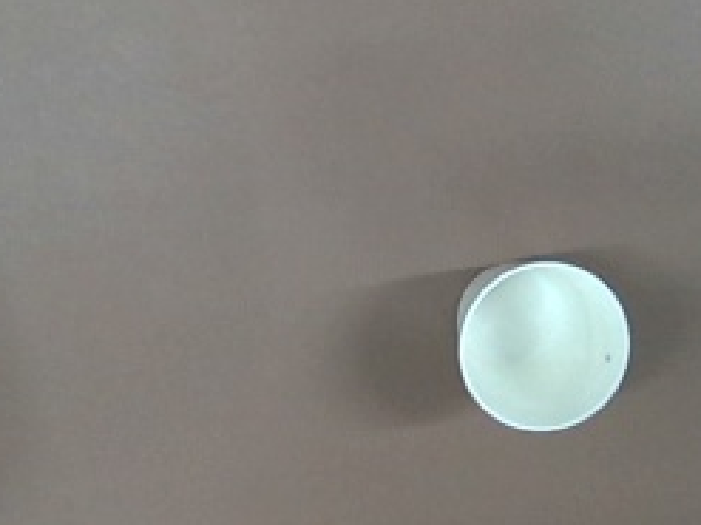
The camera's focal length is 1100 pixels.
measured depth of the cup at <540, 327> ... 49.3 centimetres
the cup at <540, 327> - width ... 7.6 centimetres
